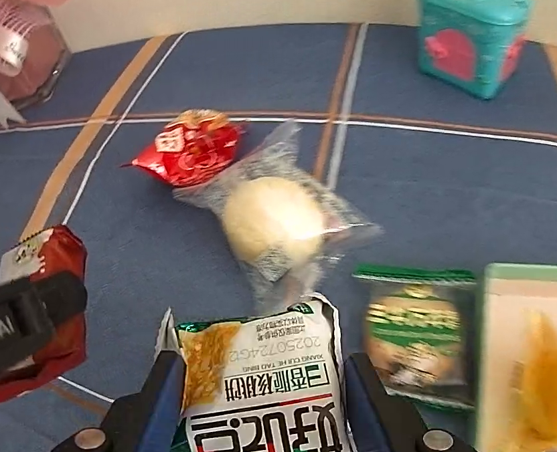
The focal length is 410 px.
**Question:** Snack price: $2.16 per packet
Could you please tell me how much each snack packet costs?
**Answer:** Each snack packet costs $2.16.

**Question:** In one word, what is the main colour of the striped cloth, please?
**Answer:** Blue

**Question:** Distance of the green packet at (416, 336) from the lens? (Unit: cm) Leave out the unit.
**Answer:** 18.7

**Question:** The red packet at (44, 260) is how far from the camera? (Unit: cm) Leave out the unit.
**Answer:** 14.9

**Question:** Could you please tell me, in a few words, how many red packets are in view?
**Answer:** Two red packets

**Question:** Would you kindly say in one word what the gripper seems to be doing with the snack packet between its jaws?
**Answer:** Grasping

